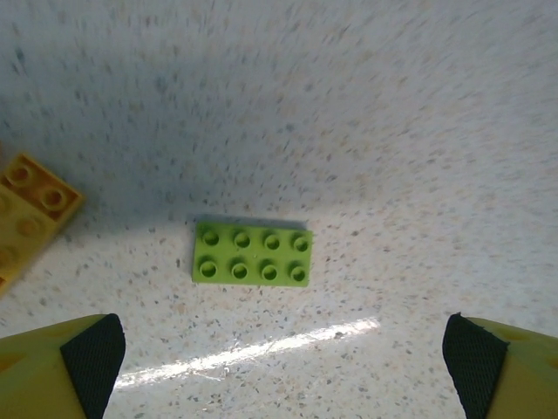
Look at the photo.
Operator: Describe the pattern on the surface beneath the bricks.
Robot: Pale with brownish speckles
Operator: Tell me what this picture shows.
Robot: A green toy brick lies on a speckled surface between two gripper fingers, with a yellow-orange brick partly visible at the left edge.
Operator: What's the distance to the orange lego at (30, 205) from the camera position in inches? Round it. Return JSON.
Robot: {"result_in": 6}
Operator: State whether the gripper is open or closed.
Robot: The gripper is open.
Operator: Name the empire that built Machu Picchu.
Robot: The Inca Empire
